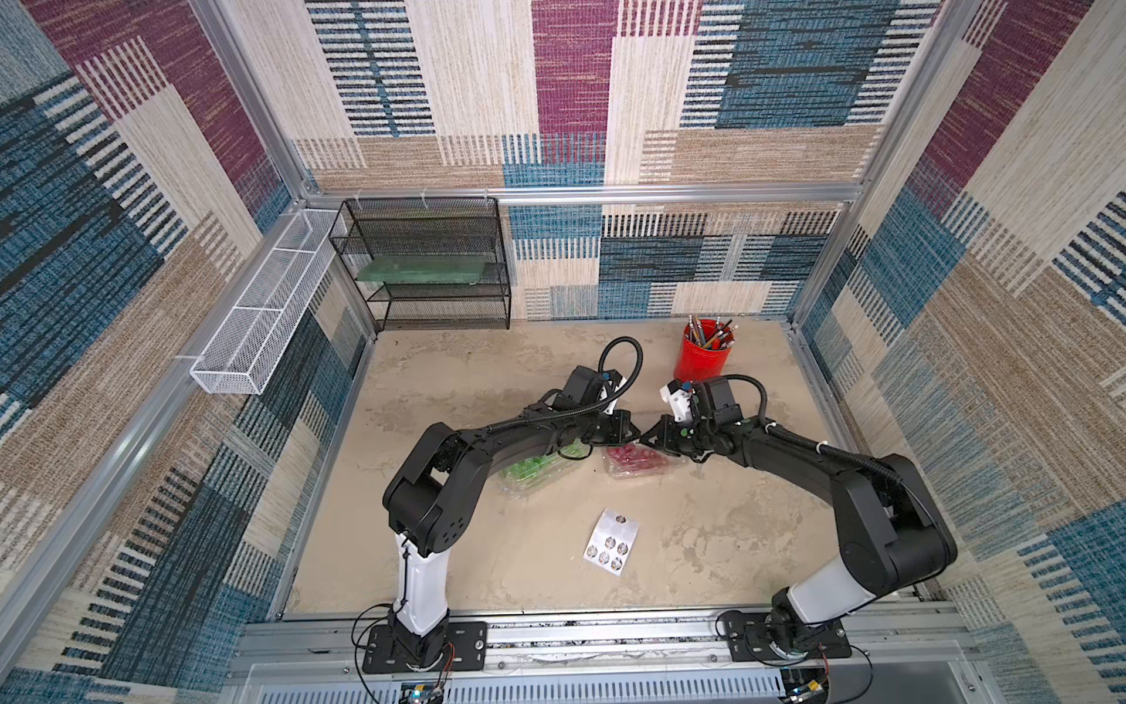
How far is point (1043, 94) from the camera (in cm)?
61.2
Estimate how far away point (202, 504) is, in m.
0.692
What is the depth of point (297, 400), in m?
0.937
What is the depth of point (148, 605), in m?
0.601
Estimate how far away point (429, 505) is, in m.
0.511
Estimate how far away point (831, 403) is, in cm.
111.3
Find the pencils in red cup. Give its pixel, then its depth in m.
(722, 337), 0.985 m
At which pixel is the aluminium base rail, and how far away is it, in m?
(644, 659), 0.741 m
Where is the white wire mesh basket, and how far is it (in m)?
(237, 364), 0.704 m
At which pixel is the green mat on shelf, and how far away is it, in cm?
(387, 269), 99.3 cm
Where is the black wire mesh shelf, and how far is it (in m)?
(443, 264), 0.999 m
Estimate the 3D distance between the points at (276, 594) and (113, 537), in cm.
37.5
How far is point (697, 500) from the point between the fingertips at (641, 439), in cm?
16.7
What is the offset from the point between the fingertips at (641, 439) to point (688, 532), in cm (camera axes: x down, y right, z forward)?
17.5, 8.6, -4.2
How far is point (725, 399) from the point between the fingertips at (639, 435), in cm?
21.7
